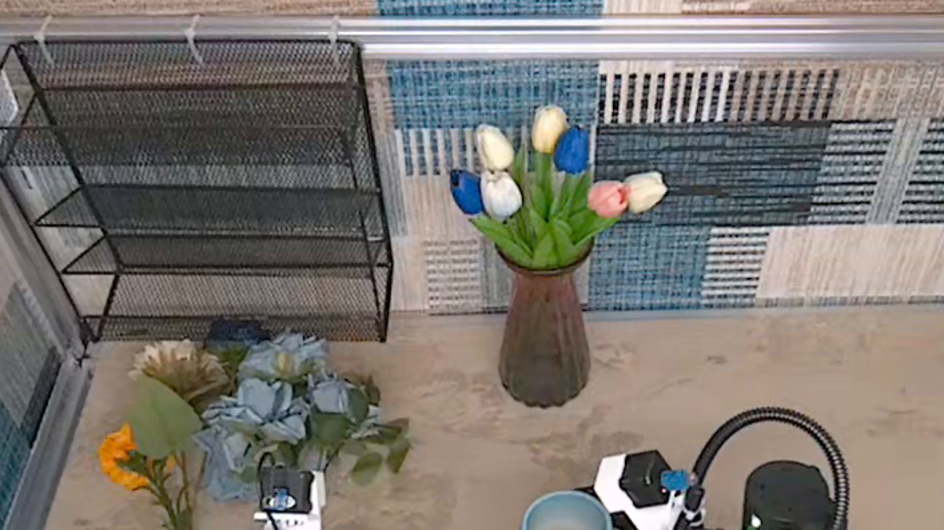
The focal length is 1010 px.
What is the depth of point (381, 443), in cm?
107.3
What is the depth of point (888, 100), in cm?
107.5
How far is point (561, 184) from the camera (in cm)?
99.3
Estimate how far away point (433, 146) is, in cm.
110.1
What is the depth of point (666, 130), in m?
1.09
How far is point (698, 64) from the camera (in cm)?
103.3
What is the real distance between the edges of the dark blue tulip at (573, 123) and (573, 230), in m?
0.11
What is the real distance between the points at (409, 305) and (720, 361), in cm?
38.8
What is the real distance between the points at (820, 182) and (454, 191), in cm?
45.5
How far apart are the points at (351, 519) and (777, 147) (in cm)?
61.3
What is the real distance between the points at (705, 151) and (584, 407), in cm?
31.4
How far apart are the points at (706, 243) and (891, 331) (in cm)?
25.1
